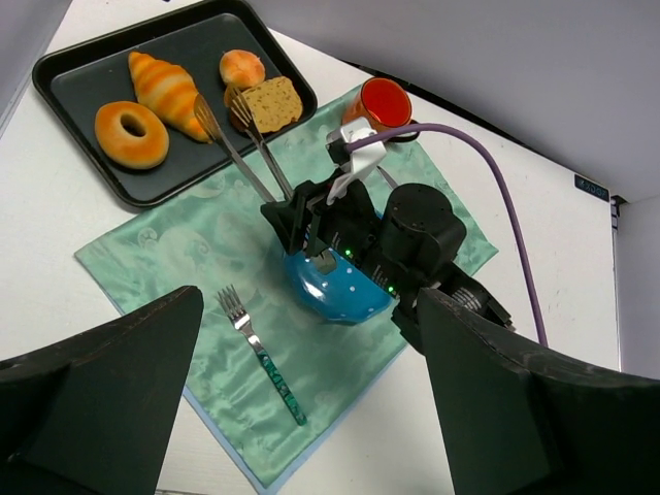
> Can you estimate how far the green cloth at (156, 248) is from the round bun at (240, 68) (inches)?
Approximately 11.5 inches
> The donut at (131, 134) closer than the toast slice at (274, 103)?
Yes
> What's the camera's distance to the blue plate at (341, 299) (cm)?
Approximately 59.6 centimeters
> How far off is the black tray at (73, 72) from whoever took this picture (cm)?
Approximately 54.1 centimeters
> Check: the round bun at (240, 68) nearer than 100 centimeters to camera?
Yes
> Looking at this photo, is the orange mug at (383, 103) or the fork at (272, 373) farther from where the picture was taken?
The orange mug
